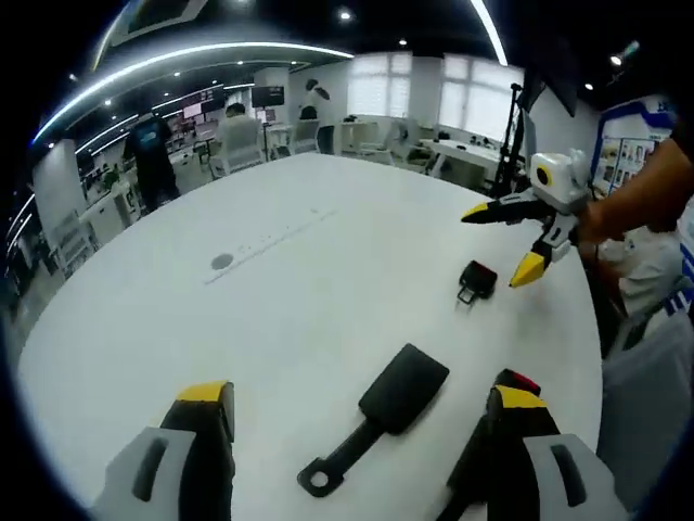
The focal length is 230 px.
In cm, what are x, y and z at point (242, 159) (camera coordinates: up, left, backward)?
(133.2, 124.9, -204.6)

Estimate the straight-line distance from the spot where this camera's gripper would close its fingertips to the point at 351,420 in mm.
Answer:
89

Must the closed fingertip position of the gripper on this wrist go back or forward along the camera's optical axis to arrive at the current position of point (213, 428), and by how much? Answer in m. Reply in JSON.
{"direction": "back", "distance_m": 0.056}

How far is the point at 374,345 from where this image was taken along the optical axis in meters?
0.239

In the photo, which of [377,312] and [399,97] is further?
[399,97]

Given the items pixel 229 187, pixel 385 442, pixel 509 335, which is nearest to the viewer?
pixel 385 442

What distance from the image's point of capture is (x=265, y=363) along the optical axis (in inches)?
8.45

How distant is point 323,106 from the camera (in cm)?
364.9

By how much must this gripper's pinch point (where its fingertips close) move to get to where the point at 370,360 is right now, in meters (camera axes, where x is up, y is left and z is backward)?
(-0.023, -0.010, -0.109)

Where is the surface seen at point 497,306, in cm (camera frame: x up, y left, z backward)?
(-3.6, -19.9, -28.4)

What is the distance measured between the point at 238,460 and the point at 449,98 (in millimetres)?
4869

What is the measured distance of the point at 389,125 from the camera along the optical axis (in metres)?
3.722

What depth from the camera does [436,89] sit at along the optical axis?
2.988 metres

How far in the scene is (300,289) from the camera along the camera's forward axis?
29.8 centimetres

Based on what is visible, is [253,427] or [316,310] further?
[316,310]

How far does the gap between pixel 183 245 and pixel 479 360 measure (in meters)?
0.544

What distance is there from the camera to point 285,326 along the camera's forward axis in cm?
25.2

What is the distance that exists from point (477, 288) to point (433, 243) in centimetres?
13.2

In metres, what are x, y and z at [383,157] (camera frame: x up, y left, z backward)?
(1.851, -0.401, -3.113)

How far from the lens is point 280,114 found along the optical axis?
11.288 feet

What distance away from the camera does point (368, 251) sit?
369mm

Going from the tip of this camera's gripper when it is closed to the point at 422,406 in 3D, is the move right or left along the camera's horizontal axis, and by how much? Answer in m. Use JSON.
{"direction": "right", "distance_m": 0.051}

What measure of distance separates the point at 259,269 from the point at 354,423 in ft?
0.827

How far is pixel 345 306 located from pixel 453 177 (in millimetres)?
2546

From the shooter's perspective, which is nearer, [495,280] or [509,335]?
[509,335]

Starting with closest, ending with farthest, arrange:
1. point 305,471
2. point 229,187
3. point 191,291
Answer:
point 305,471 < point 191,291 < point 229,187

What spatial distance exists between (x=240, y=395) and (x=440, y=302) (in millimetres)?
261
